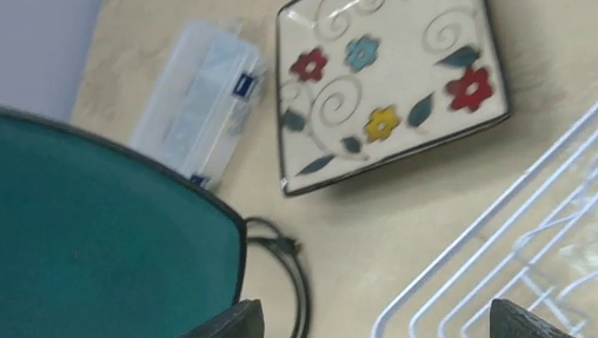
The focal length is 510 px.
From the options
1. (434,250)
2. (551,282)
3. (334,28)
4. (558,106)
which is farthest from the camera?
(334,28)

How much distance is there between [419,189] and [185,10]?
452mm

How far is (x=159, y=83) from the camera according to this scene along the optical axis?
63.7cm

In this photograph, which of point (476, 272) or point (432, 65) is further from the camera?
point (432, 65)

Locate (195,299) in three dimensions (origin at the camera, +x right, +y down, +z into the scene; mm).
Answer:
(-53, 69, 280)

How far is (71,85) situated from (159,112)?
322 millimetres

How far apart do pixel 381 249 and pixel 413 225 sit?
3.6 cm

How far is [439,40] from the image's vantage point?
1.333ft

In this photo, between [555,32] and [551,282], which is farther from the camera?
[555,32]

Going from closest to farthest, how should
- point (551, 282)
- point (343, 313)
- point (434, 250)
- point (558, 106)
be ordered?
point (551, 282), point (558, 106), point (434, 250), point (343, 313)

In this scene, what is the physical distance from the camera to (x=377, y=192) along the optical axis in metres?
0.45

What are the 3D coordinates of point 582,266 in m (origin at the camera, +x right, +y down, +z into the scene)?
(0.195, 0.068, 0.326)

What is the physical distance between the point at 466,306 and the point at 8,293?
0.29 meters

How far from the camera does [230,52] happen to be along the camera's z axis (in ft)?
1.85

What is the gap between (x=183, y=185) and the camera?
10.01 inches

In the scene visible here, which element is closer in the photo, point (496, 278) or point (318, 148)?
point (496, 278)

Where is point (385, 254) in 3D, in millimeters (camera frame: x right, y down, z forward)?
(75, 74, 432)

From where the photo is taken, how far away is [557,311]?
1.079 ft

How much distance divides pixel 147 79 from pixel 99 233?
50.3cm

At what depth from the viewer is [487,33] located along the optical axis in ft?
1.20

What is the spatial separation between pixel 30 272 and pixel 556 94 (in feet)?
1.18

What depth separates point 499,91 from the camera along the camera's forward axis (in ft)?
1.14

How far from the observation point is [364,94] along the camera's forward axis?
0.44m
